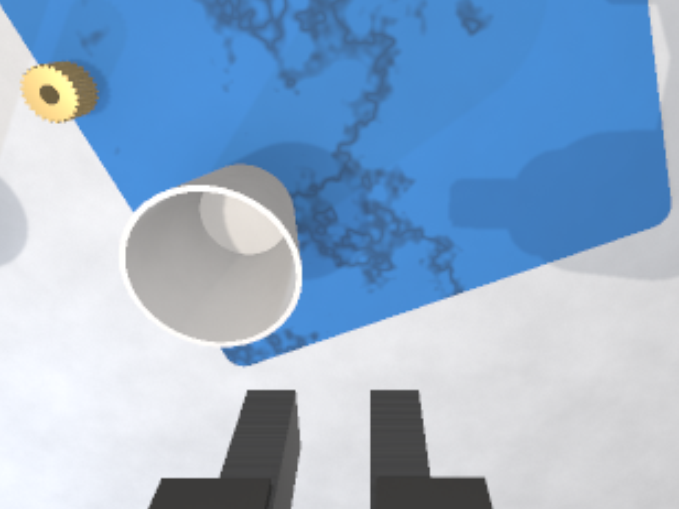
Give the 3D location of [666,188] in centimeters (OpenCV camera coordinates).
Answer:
(20.8, -4.1, 31.2)

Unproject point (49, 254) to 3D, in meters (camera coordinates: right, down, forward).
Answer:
(-0.189, 0.001, 0.346)

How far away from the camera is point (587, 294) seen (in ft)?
1.135

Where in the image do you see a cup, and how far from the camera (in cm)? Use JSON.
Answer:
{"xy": [214, 256], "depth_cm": 32.3}

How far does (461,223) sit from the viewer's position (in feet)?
1.071

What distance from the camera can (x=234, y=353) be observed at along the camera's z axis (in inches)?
14.73

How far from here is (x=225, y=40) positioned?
287 mm

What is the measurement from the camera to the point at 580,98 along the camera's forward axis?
0.292 m

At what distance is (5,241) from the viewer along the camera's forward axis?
0.343 m

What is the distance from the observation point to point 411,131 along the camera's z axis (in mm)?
303

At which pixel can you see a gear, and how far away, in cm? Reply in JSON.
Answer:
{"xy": [67, 82], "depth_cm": 27.7}

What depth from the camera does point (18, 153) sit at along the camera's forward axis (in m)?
0.319
